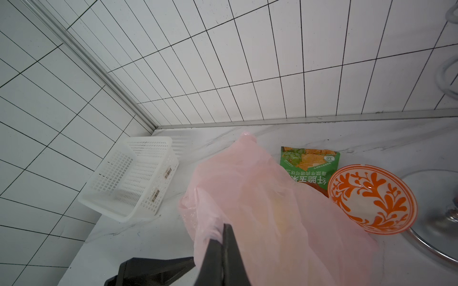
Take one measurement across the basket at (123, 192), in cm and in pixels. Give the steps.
True size: about 27.6 cm
Opposite edges: (111, 217), (148, 137)
Size in pixels = sqrt((148 - 111)^2 + (217 - 137)^2) = 88 px
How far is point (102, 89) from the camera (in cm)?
68.1
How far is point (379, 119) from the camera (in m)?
0.403
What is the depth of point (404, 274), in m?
0.249
